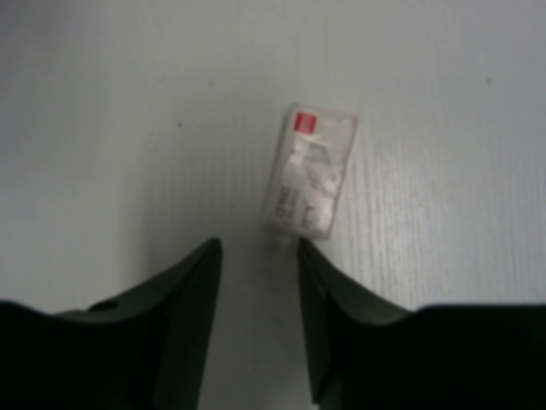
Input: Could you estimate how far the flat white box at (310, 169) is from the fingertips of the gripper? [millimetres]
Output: 41 millimeters
